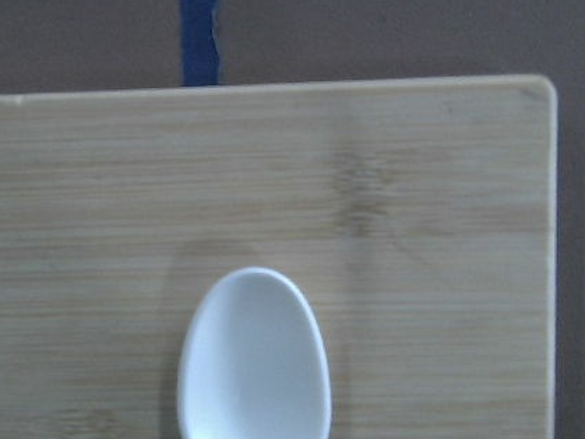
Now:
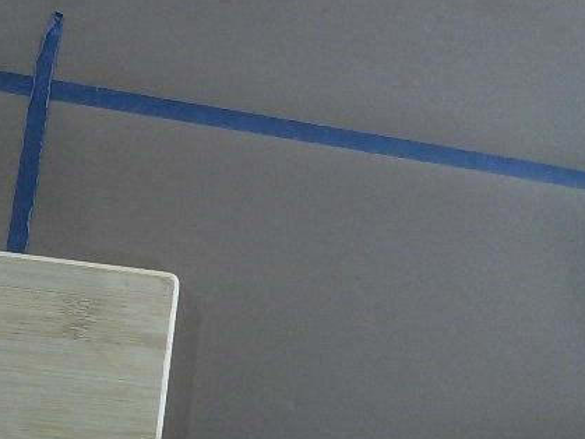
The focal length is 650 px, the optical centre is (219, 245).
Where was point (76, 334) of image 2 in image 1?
[363, 227]
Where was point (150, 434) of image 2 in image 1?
[535, 400]
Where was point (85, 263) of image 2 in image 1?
[361, 83]
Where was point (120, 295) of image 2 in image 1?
[441, 137]
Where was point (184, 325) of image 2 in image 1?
[565, 180]
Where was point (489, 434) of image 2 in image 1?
out of view
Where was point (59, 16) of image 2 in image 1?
out of view
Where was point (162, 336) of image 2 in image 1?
[537, 206]
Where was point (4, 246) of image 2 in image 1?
[195, 81]
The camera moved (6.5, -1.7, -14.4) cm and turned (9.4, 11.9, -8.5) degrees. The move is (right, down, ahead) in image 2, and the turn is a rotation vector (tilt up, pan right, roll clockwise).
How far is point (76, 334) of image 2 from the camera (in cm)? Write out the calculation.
In image 1: (363, 227)
Lens distortion: small
Without the rotation = (363, 227) rotated by (-9.4, -11.9, 8.5) degrees = (220, 345)
Shift in x = 220 − 76 = 144 px
Pixels from centre = 220 − 219 = 1 px
Depth = (focal length × move right − pixels from centre × move ahead) ÷ shift = (650 × 6.5 − 1 × (-14.4)) ÷ 144 = (4225 − (-14.4)) ÷ 144 = 4239.4 ÷ 144 = 29.4 cm
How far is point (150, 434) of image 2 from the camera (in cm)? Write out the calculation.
In image 1: (535, 400)
Lens distortion: small
Without the rotation = (535, 400) rotated by (-9.4, -11.9, 8.5) degrees = (362, 538)
Shift in x = 362 − 150 = 212 px
Pixels from centre = 362 − 219 = 143 px
Depth = (focal length × move right − pixels from centre × move ahead) ÷ shift = (650 × 6.5 − 143 × (-14.4)) ÷ 212 = (4225 − (-2059.2)) ÷ 212 = 6284.2 ÷ 212 = 29.6 cm
